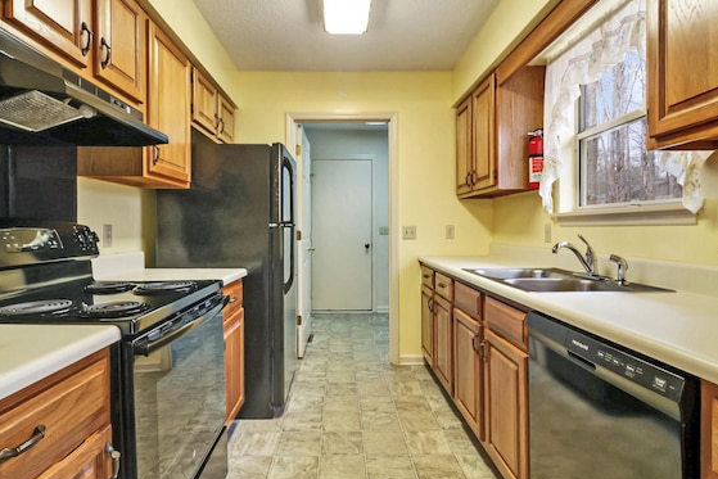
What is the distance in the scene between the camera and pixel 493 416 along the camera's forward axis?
1.68 metres

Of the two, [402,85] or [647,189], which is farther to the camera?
[402,85]

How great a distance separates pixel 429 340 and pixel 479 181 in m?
1.17

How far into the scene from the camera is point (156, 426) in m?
1.09

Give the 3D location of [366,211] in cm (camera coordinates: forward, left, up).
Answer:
(493, -9, 36)

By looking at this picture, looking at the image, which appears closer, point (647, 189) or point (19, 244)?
point (19, 244)

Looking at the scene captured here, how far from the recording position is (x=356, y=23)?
2288 mm

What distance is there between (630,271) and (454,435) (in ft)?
3.81

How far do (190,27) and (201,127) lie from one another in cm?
56

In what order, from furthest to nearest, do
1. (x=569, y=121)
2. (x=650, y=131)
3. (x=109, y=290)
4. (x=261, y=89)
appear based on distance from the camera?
1. (x=261, y=89)
2. (x=569, y=121)
3. (x=109, y=290)
4. (x=650, y=131)

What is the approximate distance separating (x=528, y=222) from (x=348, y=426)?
167cm

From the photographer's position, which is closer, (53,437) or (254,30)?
(53,437)

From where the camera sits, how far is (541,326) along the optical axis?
4.12 feet

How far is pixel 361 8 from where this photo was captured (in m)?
2.12

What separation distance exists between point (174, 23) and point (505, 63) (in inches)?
71.2

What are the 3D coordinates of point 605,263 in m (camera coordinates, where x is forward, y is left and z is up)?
(1.79, -1.09, -0.11)

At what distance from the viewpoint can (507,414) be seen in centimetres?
154

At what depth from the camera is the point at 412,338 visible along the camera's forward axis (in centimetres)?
315

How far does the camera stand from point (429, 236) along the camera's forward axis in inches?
123

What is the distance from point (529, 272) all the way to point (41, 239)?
7.12 ft

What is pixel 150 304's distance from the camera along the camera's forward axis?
116 centimetres

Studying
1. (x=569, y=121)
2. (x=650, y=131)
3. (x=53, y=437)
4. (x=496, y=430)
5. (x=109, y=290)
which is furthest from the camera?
(x=569, y=121)

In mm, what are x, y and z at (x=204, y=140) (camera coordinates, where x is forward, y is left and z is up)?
(2782, 1110, 711)
